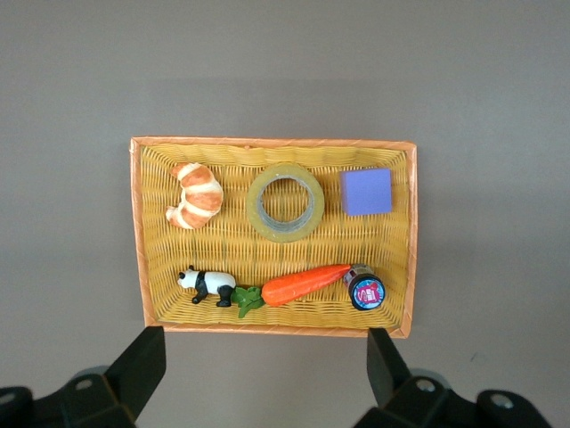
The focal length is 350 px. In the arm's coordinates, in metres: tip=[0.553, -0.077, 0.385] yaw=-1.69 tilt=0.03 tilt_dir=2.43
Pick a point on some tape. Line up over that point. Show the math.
Tape: at (272, 229)
Where the gripper would land: (284, 235)
Gap right in the image ≈ -0.018 m
Gap up in the image ≈ 0.009 m
Image right, in the arm's axes = (cos(yaw), sin(yaw)) = (cos(-1.69), sin(-1.69)) = (-0.119, -0.993)
Image up, in the arm's axes = (-sin(yaw), cos(yaw)) = (0.993, -0.119)
Move = gap right * image right + gap up * image up = -0.018 * (-0.119, -0.993) + 0.009 * (0.993, -0.119) = (0.011, 0.017) m
Target = tip + move = (0.553, -0.077) + (0.011, 0.017) = (0.564, -0.060) m
Length of the move = sqrt(0.011^2 + 0.017^2) = 0.02025 m
Lined up before the move (within 0.02 m)? 0.02025 >= 0.02, so no
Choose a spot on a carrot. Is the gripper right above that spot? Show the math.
Carrot: at (280, 290)
Where the gripper would land: (284, 235)
Gap right in the image ≈ -0.009 m
Gap up in the image ≈ -0.086 m
Image right, in the arm's axes = (cos(yaw), sin(yaw)) = (cos(-1.69), sin(-1.69)) = (-0.119, -0.993)
Image up, in the arm's axes = (-sin(yaw), cos(yaw)) = (0.993, -0.119)
Move = gap right * image right + gap up * image up = -0.009 * (-0.119, -0.993) + (-0.086) * (0.993, -0.119) = (-0.084, 0.019) m
Target = tip + move = (0.553, -0.077) + (-0.084, 0.019) = (0.469, -0.058) m
Length of the move = sqrt((-0.084)^2 + 0.019^2) = 0.086 m
Lined up (within 0.02 m)? 0.086 >= 0.02, so no
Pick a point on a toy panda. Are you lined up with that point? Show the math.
Toy panda: at (215, 283)
Where the gripper would land: (284, 235)
Gap right in the image ≈ -0.110 m
Gap up in the image ≈ -0.078 m
Image right, in the arm's axes = (cos(yaw), sin(yaw)) = (cos(-1.69), sin(-1.69)) = (-0.119, -0.993)
Image up, in the arm's axes = (-sin(yaw), cos(yaw)) = (0.993, -0.119)
Move = gap right * image right + gap up * image up = -0.110 * (-0.119, -0.993) + (-0.078) * (0.993, -0.119) = (-0.064, 0.119) m
Target = tip + move = (0.553, -0.077) + (-0.064, 0.119) = (0.489, 0.042) m
Length of the move = sqrt((-0.064)^2 + 0.119^2) = 0.135 m
Lined up (within 0.02 m)? 0.135 >= 0.02, so no
